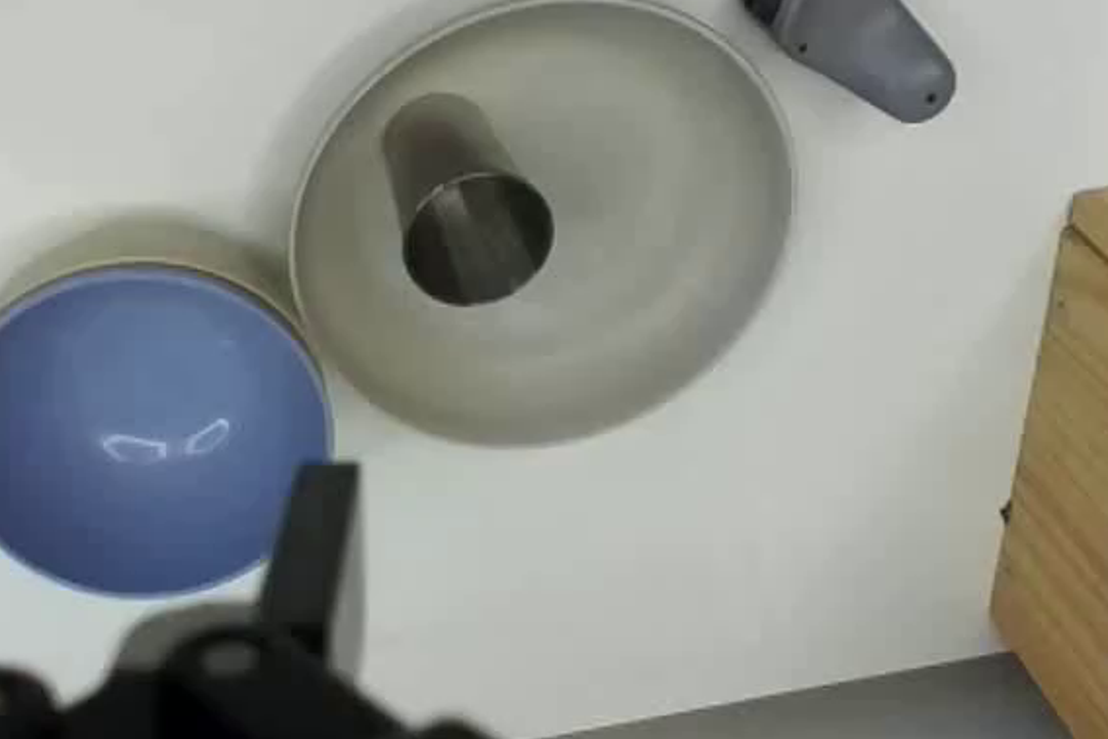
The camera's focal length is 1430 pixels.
[request] Getting the blue bowl at x=135, y=401 to the round dish at x=630, y=108 means moving it which way on screen, right or left?
[reply] right
[request] Against the blue bowl at x=135, y=401, is the round dish at x=630, y=108 down or up in the picture?
[reply] up
[request] Does the width of the round dish at x=630, y=108 exceed 5 inches? (Y/N)
[reply] Y.
